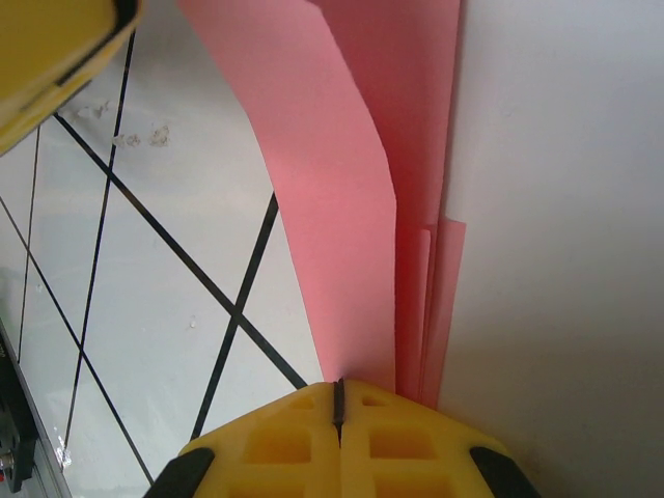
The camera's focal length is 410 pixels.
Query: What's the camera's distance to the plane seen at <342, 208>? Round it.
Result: ~9 centimetres
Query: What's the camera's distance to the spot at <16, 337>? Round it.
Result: ~31 centimetres
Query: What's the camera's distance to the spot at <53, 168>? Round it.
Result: ~22 centimetres
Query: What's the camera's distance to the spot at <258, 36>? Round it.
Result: ~10 centimetres
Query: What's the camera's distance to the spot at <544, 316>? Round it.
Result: ~7 centimetres
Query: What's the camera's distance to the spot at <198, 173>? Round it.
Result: ~13 centimetres
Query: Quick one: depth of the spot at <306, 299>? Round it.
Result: ~10 centimetres
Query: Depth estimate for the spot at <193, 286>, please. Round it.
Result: ~14 centimetres
